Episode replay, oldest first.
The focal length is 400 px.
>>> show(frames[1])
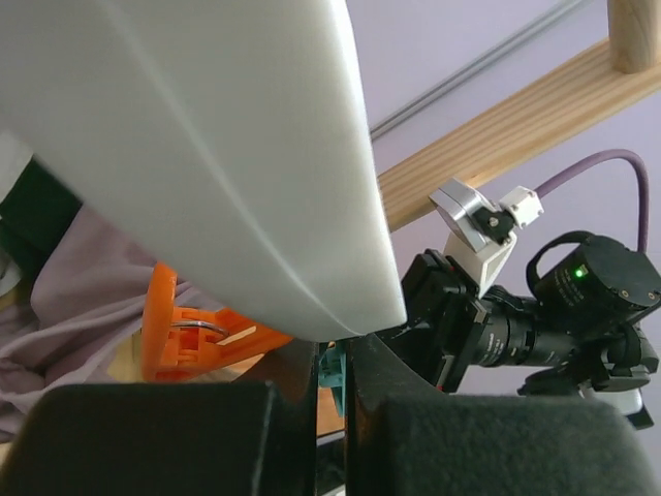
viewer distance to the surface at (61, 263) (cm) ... 36.1
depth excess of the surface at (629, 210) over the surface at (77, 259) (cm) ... 45.8
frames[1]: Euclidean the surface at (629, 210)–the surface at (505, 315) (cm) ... 71.6
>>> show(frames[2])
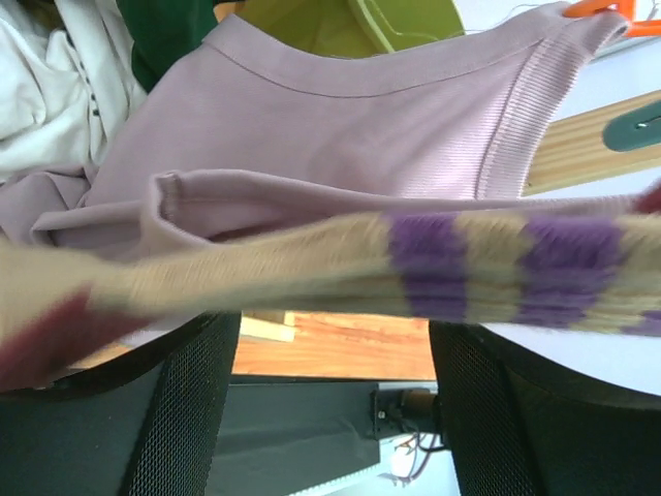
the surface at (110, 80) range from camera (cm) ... 28.0
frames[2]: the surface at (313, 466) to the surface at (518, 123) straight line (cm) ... 44.0
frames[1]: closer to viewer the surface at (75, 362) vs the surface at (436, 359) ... surface at (436, 359)
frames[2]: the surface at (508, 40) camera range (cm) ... 20.6
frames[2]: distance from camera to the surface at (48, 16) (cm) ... 27.7
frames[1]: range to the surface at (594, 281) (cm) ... 25.7
